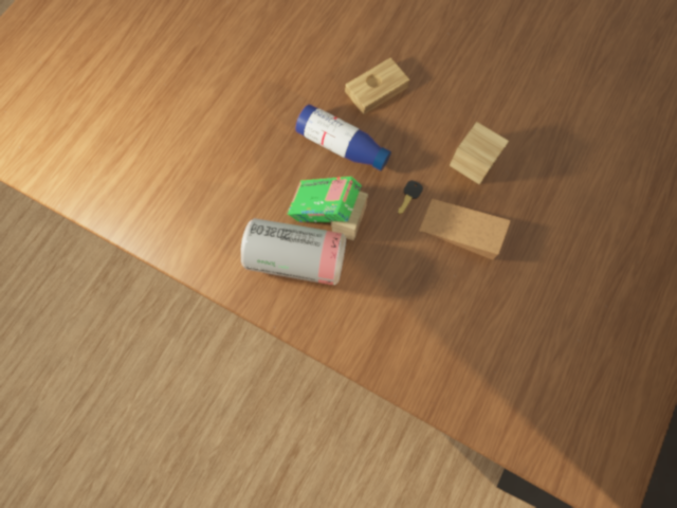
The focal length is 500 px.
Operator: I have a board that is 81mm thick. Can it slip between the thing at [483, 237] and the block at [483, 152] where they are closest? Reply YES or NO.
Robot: NO
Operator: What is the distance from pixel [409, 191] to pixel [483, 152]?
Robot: 108mm
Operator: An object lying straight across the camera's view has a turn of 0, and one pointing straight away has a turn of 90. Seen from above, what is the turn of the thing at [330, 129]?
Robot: 30°
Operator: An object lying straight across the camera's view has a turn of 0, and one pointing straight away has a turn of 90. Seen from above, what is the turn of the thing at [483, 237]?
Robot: 24°
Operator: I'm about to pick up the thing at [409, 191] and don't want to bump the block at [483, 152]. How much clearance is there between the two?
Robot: 52mm
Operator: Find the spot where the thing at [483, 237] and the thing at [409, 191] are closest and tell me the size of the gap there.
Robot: 17mm
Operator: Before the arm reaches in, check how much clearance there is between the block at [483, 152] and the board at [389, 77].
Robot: 121mm
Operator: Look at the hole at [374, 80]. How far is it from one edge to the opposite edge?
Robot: 23mm
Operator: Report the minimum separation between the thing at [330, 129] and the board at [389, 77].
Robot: 39mm
